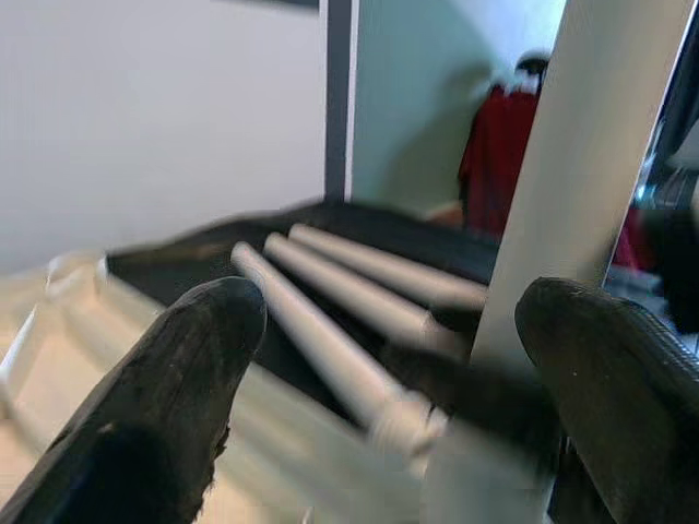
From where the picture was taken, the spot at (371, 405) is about 29.7 centimeters away.
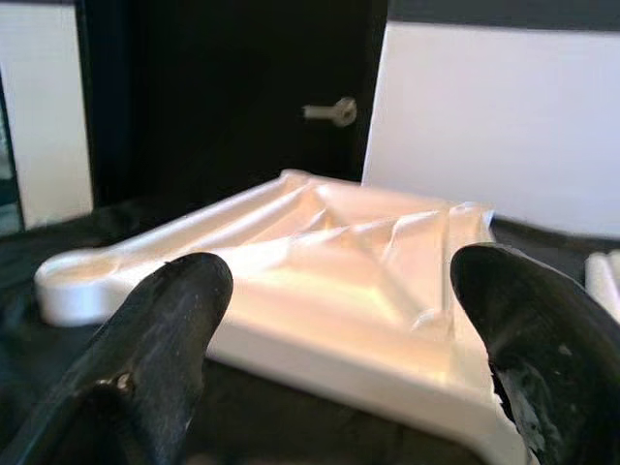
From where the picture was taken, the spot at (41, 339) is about 24.3 centimeters away.
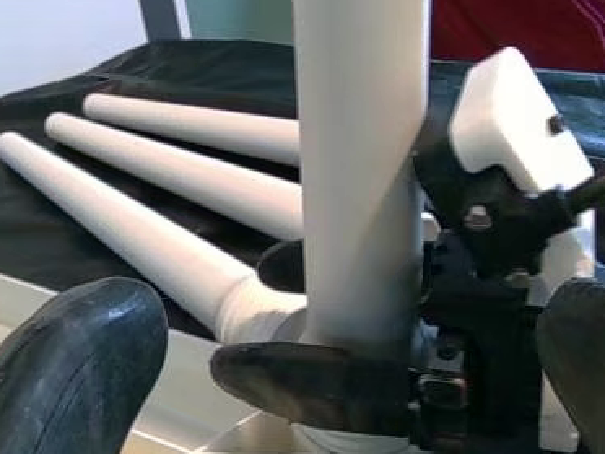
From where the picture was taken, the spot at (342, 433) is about 21.5 centimeters away.
